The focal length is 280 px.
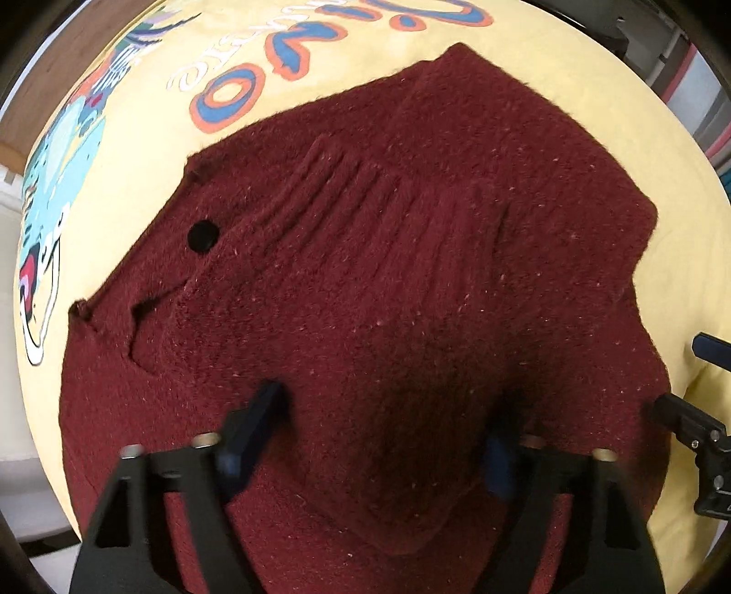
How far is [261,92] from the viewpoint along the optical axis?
0.198 m

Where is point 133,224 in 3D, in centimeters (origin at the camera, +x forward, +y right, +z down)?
(19.8, -23.3, -8.4)

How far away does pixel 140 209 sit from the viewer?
19.9 cm

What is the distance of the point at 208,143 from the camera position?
0.644ft

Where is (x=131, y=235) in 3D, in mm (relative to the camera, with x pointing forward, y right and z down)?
(196, -229, -71)

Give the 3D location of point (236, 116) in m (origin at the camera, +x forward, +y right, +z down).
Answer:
(0.197, -0.121, -0.178)

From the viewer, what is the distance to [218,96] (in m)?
0.208

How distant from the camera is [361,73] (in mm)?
185

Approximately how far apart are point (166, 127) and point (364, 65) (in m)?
0.236

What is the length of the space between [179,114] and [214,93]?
5.1 cm

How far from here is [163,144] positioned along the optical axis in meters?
0.210

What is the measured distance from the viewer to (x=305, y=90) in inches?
7.50

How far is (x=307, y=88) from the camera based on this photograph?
191 millimetres

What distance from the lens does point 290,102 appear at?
0.190 metres
